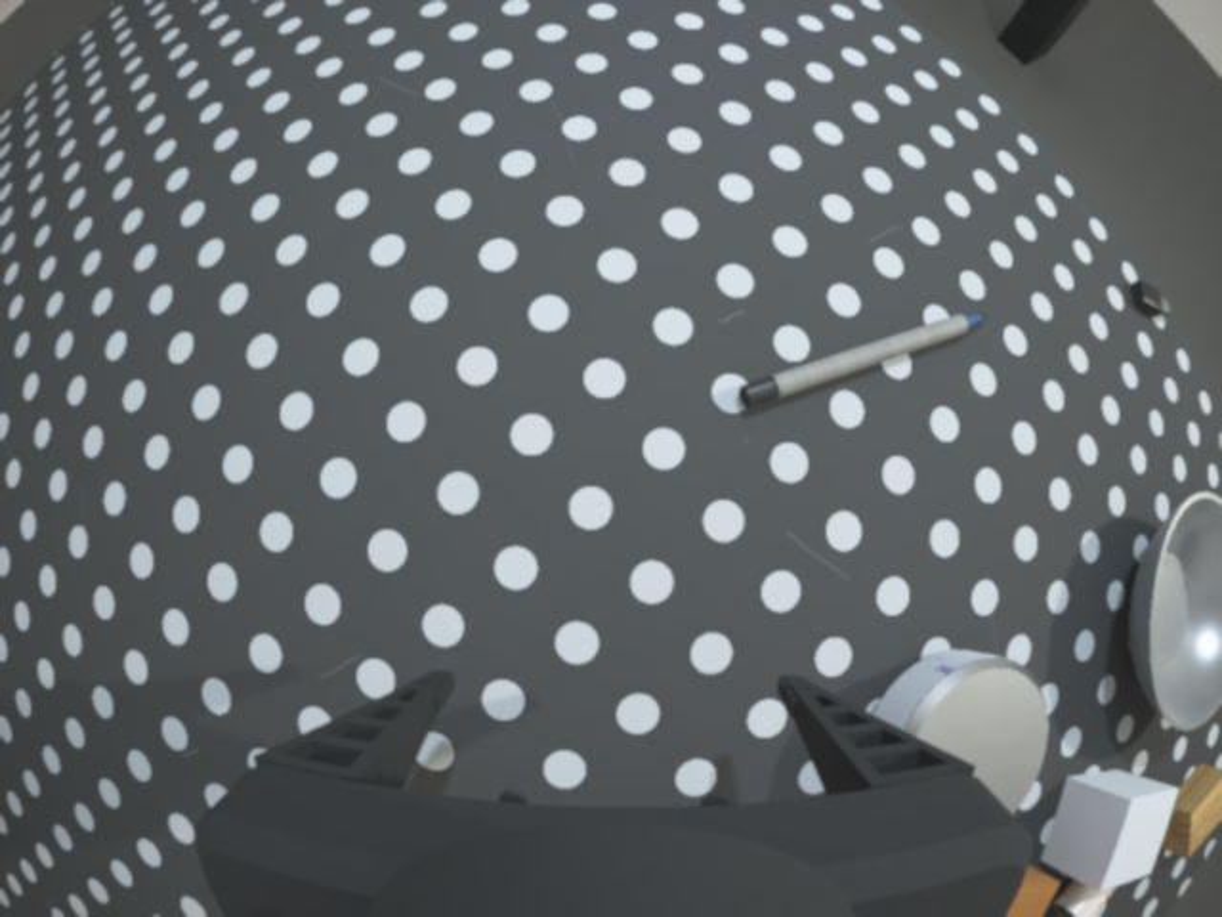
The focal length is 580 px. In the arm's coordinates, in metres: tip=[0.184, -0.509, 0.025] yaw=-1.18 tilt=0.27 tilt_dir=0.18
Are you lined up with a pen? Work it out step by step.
Pen: at (854, 360)
Going straight down, the gripper lands at: (607, 656)
Error right in the image ≈ 0.102 m
Error up in the image ≈ 0.119 m
Image right, in the arm's axes = (cos(yaw), sin(yaw)) = (cos(-1.18), sin(-1.18)) = (0.381, -0.925)
Image up, in the arm's axes = (-sin(yaw), cos(yaw)) = (0.925, 0.381)
Move = error right × image right + error up × image up = 0.102 × (0.381, -0.925) + 0.119 × (0.925, 0.381) = (0.149, -0.049) m
Target = tip + move = (0.184, -0.509) + (0.149, -0.049) = (0.333, -0.558) m
Length of the move = √(0.149² + (-0.049)²) = 0.157 m
Lined up (within 0.02 m)? 0.157 ≥ 0.02, so no
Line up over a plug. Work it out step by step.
Plug: at (1148, 298)
Going straight down, the gripper lands at: (607, 656)
Error right in the image ≈ 0.343 m
Error up in the image ≈ 0.185 m
Image right, in the arm's axes = (cos(yaw), sin(yaw)) = (cos(-1.18), sin(-1.18)) = (0.381, -0.925)
Image up, in the arm's axes = (-sin(yaw), cos(yaw)) = (0.925, 0.381)
Move = error right × image right + error up × image up = 0.343 × (0.381, -0.925) + 0.185 × (0.925, 0.381) = (0.302, -0.247) m
Target = tip + move = (0.184, -0.509) + (0.302, -0.247) = (0.486, -0.756) m
Length of the move = √(0.302² + (-0.247)²) = 0.390 m
Lined up to begin with (within 0.02 m)? 0.390 ≥ 0.02, so no
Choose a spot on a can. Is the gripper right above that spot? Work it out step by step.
Can: at (976, 717)
Going straight down, the gripper lands at: (607, 656)
Error right in the image ≈ 0.142 m
Error up in the image ≈ -0.029 m
Image right, in the arm's axes = (cos(yaw), sin(yaw)) = (cos(-1.18), sin(-1.18)) = (0.381, -0.925)
Image up, in the arm's axes = (-sin(yaw), cos(yaw)) = (0.925, 0.381)
Move = error right × image right + error up × image up = 0.142 × (0.381, -0.925) + (-0.029) × (0.925, 0.381) = (0.027, -0.142) m
Target = tip + move = (0.184, -0.509) + (0.027, -0.142) = (0.211, -0.651) m
Length of the move = √(0.027² + (-0.142)²) = 0.145 m
Lined up (within 0.02 m)? 0.145 ≥ 0.02, so no
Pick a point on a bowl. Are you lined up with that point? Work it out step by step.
Bowl: at (1180, 614)
Going straight down, the gripper lands at: (607, 656)
Error right in the image ≈ 0.347 m
Error up in the image ≈ -0.013 m (measured in the arm's xy plane; from this camera angle, the point appears above the landing spot)
Image right, in the arm's axes = (cos(yaw), sin(yaw)) = (cos(-1.18), sin(-1.18)) = (0.381, -0.925)
Image up, in the arm's axes = (-sin(yaw), cos(yaw)) = (0.925, 0.381)
Move = error right × image right + error up × image up = 0.347 × (0.381, -0.925) + (-0.013) × (0.925, 0.381) = (0.120, -0.326) m
Target = tip + move = (0.184, -0.509) + (0.120, -0.326) = (0.304, -0.835) m
Length of the move = √(0.120² + (-0.326)²) = 0.347 m
Lined up (within 0.02 m)? 0.347 ≥ 0.02, so no
